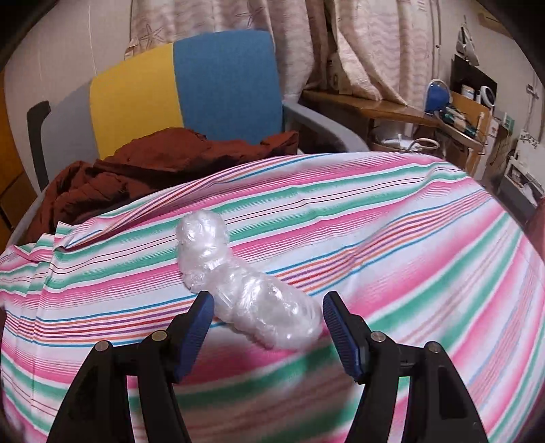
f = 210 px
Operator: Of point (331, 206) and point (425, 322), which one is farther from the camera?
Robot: point (331, 206)
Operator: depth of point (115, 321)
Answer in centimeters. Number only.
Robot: 13.7
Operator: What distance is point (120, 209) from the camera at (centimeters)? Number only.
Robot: 23.8
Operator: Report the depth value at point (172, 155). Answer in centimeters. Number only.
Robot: 33.4
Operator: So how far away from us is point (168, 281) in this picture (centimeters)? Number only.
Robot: 16.8
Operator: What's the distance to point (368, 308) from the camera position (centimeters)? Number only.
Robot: 13.6
